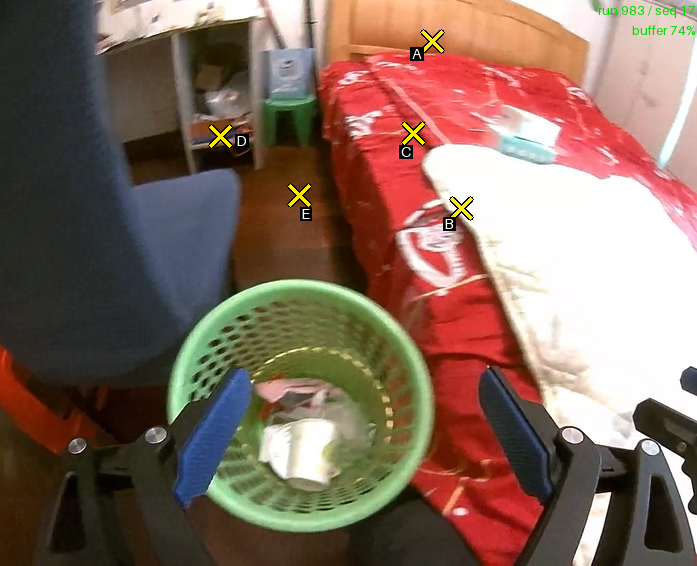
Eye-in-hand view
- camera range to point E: 1315 mm
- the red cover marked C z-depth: 669 mm
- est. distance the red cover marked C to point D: 1071 mm
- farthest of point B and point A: Point A
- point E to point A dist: 1147 mm
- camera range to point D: 1314 mm
